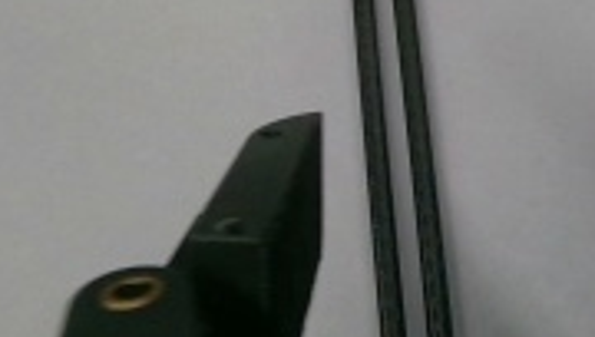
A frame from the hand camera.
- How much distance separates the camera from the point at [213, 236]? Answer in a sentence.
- The camera is separated from the point at [213, 236] by 72 mm.
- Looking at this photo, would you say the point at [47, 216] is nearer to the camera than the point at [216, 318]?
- no
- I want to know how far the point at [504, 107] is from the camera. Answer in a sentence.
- The point at [504, 107] has a depth from the camera of 159 mm.
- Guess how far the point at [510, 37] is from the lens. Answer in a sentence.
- The distance from the camera to the point at [510, 37] is 167 mm.
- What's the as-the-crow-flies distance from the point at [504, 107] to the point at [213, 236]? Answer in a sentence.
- The vector from the point at [504, 107] to the point at [213, 236] has a length of 105 mm.
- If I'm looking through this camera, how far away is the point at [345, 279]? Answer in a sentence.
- The picture puts the point at [345, 279] at a depth of 150 mm.
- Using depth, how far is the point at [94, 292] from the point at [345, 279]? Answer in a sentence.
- From the point at [94, 292] to the point at [345, 279] it is 86 mm.
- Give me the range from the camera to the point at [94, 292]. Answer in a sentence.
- The point at [94, 292] lies at roughly 70 mm from the camera.
